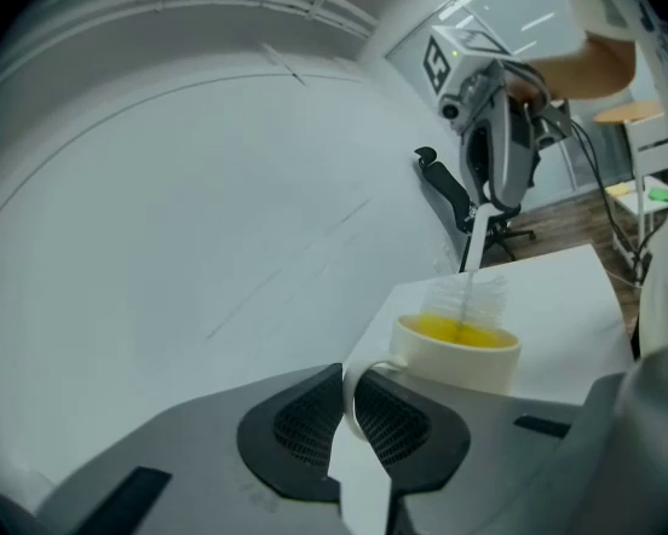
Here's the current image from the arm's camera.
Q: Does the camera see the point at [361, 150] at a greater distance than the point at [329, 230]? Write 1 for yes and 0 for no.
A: 1
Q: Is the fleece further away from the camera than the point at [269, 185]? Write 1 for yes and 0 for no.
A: The camera can't see the fleece from here.
